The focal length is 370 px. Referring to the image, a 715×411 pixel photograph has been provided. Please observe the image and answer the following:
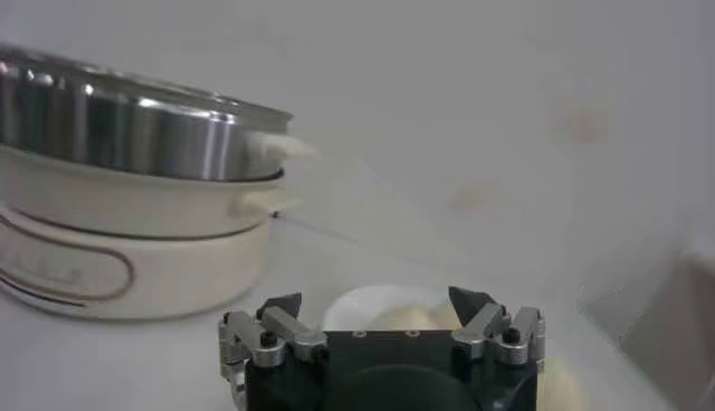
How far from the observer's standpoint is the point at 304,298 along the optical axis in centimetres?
48.1

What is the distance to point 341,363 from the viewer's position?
0.484ft

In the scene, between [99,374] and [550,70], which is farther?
[550,70]

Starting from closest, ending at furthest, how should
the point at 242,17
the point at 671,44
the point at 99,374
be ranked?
the point at 99,374
the point at 671,44
the point at 242,17

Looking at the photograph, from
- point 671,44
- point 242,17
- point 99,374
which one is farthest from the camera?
point 242,17

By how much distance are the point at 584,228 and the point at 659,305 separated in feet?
0.636

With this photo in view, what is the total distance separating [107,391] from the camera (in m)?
0.262

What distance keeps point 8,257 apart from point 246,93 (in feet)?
1.672

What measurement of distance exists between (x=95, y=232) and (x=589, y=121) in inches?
27.72

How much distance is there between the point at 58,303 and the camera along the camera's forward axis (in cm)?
28.8

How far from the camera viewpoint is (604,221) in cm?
64.4

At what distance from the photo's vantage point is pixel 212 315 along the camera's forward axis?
0.381 metres

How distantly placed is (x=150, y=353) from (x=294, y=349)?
22.5 cm

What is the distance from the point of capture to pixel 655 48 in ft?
1.932

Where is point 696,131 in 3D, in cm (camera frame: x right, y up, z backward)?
(55.3, 13.3, -60.0)

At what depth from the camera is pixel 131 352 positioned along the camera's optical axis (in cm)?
30.0

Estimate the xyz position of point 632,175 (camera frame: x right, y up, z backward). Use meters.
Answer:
(0.467, 0.062, -0.625)

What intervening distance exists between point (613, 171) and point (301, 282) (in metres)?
0.558

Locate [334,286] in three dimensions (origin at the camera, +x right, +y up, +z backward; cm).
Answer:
(-3.8, -11.1, -55.2)

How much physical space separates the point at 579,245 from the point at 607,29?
0.363m

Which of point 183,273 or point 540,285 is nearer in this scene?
point 183,273

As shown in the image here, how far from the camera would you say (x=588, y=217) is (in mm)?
646

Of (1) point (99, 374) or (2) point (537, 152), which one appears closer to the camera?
(1) point (99, 374)
